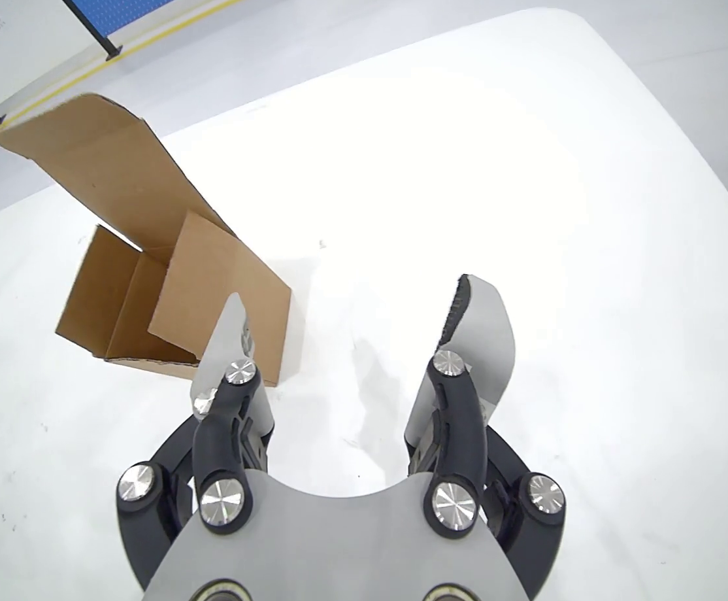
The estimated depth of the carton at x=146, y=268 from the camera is 21.5 cm.
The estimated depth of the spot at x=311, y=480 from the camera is 21.2 cm.
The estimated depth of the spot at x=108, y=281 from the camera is 19.6 cm.
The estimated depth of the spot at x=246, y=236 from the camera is 30.6 cm.
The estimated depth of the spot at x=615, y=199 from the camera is 23.3 cm.
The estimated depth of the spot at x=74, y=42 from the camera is 197.6 cm.
